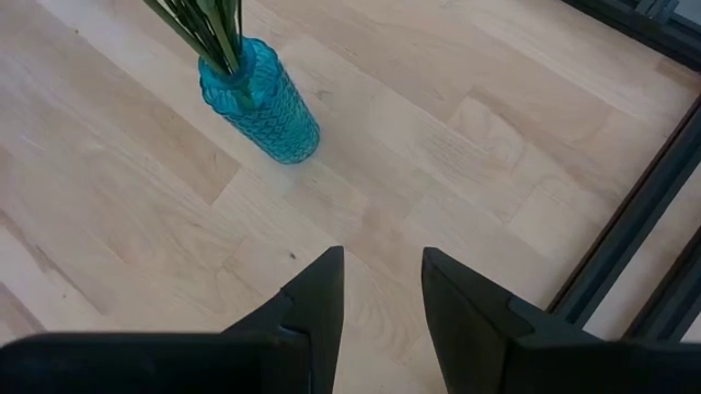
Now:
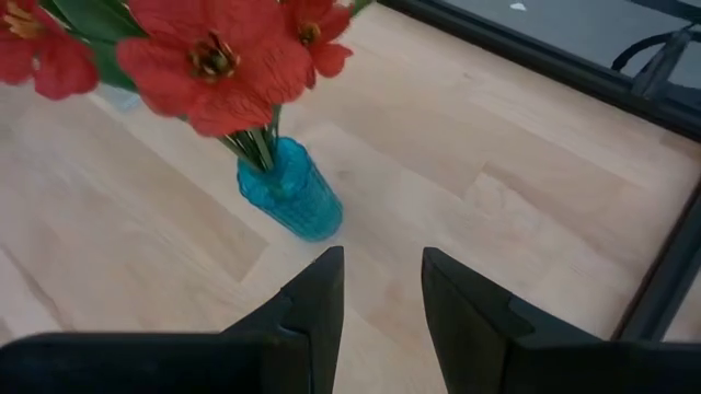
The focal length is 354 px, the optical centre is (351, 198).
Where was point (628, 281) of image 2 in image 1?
[603, 210]
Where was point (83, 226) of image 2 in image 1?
[38, 144]
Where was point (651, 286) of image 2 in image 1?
[625, 214]
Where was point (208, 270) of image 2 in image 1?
[177, 193]
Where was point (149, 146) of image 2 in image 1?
[106, 57]
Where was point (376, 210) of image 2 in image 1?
[355, 133]
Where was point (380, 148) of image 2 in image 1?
[362, 66]
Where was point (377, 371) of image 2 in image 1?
[350, 293]
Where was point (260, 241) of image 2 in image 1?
[232, 163]
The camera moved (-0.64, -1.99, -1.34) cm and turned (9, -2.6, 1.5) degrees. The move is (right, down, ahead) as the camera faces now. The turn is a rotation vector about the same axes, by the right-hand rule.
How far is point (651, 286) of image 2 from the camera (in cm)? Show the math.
Match in image 1: (625, 214)
Lens distortion: small
Corrected for the turn = (625, 214) rotated by (-9, 2.6, -1.5) degrees = (658, 264)
Disparity in y = 264 - 286 = -22 px
Pixels from centre = 264 - 198 = 66 px
Depth = (focal length * move down - pixels from centre * move ahead) / disparity = (354 * (-1.99) - 66 * (-1.34)) / (-22) = (-704.46 - (-88.44)) / (-22) = -616.02 / (-22) = 28.0 cm
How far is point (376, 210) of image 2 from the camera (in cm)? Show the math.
Match in image 1: (355, 133)
Lens distortion: small
Corrected for the turn = (355, 133) rotated by (-9, 2.6, -1.5) degrees = (370, 189)
Disparity in y = 189 - 210 = -21 px
Pixels from centre = 189 - 198 = -9 px
Depth = (focal length * move down - pixels from centre * move ahead) / disparity = (354 * (-1.99) - (-9) * (-1.34)) / (-21) = (-704.46 - 12.06) / (-21) = -716.52 / (-21) = 34.1 cm
